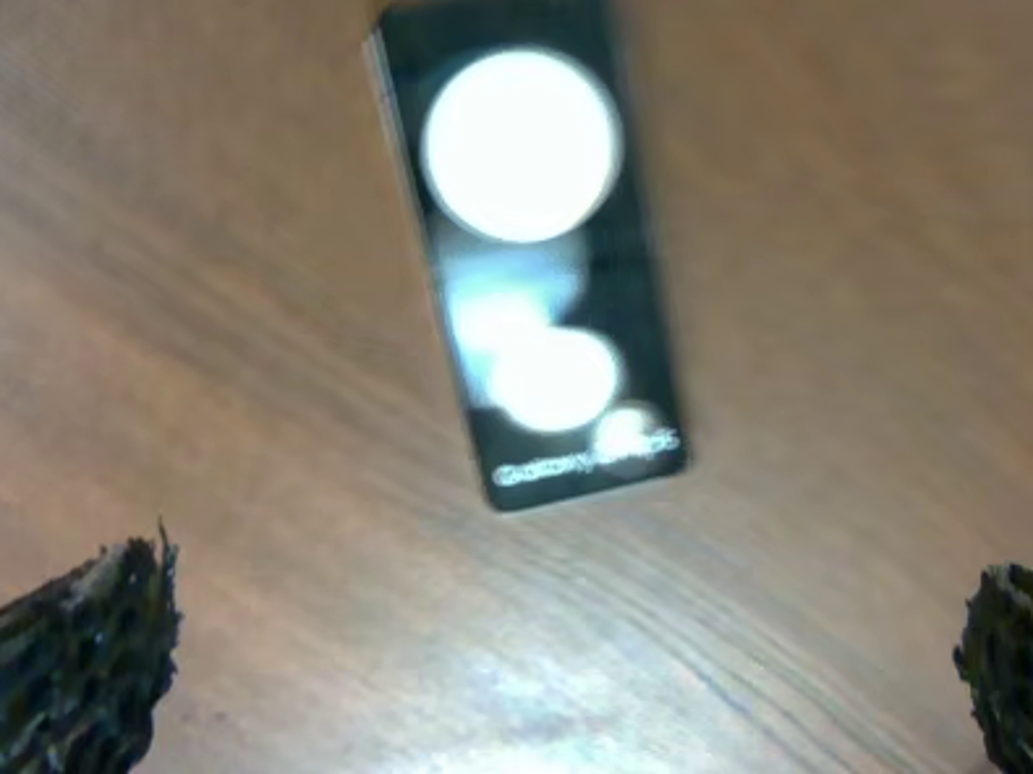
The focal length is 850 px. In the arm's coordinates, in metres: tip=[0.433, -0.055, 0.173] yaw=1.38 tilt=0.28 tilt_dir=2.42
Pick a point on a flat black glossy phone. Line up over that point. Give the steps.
Flat black glossy phone: pixel (529, 249)
Where the gripper would land: (503, 290)
Offset right in the image ≈ 0.008 m
Offset up in the image ≈ 0.013 m
Image right, in the arm's axes = (cos(yaw), sin(yaw)) = (cos(1.38), sin(1.38)) = (0.190, 0.982)
Image up, in the arm's axes = (-sin(yaw), cos(yaw)) = (-0.982, 0.190)
Move = offset right × image right + offset up × image up = 0.008 × (0.190, 0.982) + 0.013 × (-0.982, 0.190) = (-0.011, 0.010) m
Goal = tip + move = (0.433, -0.055) + (-0.011, 0.010) = (0.422, -0.045) m
Distance to move = √((-0.011)² + 0.010²) = 0.015 m
Lined up before the move (within 0.02 m)? 0.015 < 0.02, so yes
